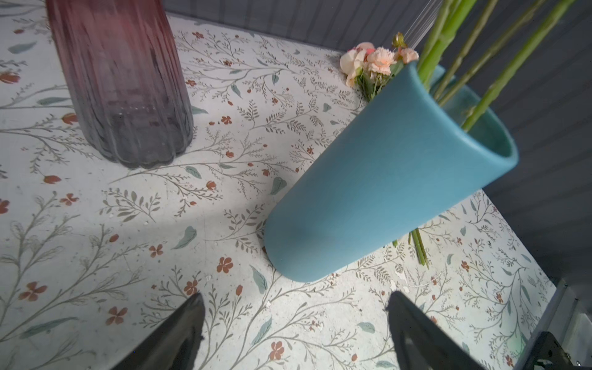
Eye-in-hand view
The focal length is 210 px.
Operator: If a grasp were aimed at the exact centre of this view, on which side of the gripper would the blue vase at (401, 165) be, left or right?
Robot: right
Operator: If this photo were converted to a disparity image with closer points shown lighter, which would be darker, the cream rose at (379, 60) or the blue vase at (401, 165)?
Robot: the cream rose
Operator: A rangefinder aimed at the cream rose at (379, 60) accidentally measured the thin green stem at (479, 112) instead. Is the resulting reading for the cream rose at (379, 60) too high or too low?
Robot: too low
